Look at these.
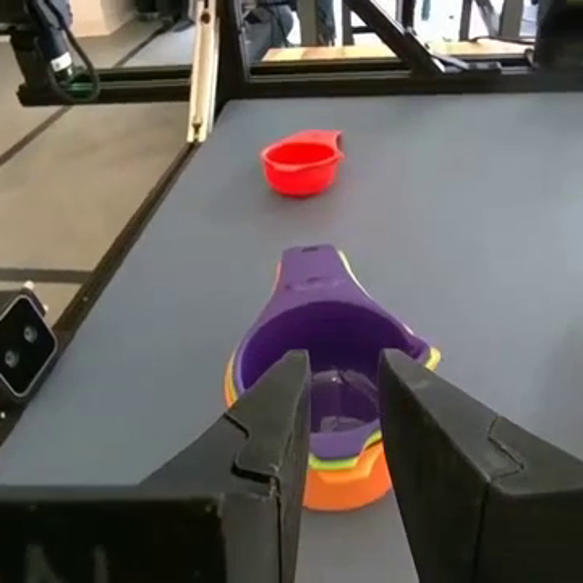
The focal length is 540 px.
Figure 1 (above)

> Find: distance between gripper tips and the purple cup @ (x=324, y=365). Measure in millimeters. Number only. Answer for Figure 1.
154
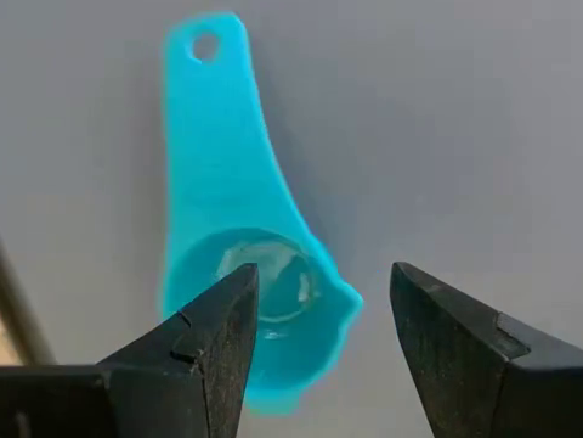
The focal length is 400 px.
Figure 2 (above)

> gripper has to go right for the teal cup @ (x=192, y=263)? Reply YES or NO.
NO
